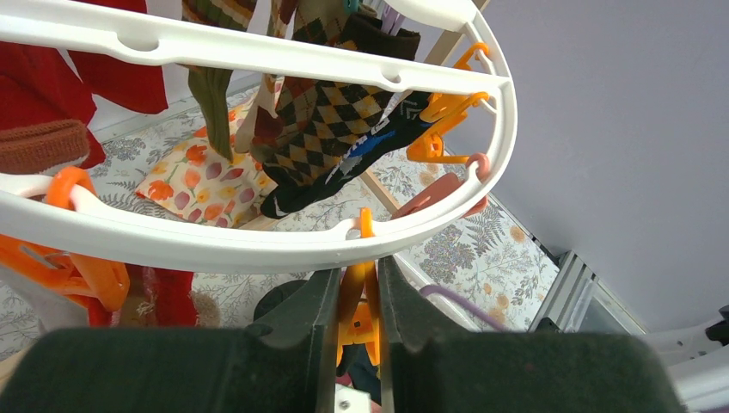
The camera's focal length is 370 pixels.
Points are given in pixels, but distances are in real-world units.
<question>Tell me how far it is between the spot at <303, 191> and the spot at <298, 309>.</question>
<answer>roughly 333 millimetres</answer>
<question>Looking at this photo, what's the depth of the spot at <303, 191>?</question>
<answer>It's about 413 millimetres away.</answer>
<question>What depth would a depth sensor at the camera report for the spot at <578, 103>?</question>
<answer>679 millimetres from the camera.</answer>
